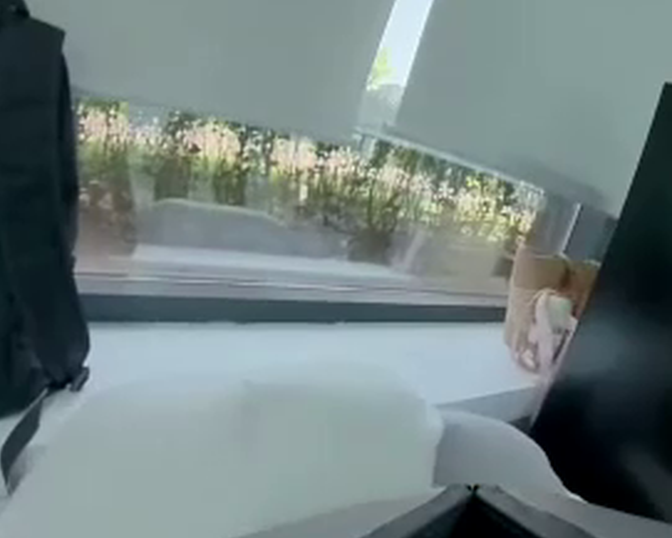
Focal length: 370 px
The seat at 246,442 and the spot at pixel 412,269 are 80.8 cm apart.
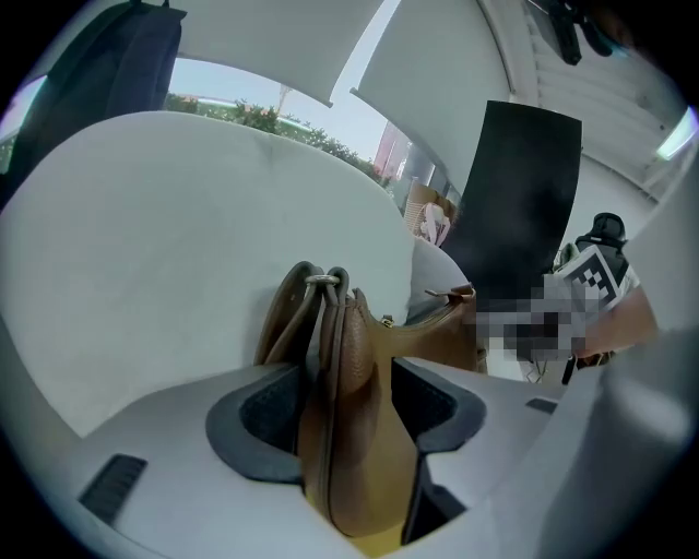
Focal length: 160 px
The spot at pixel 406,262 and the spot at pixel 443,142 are 85.2 cm apart.
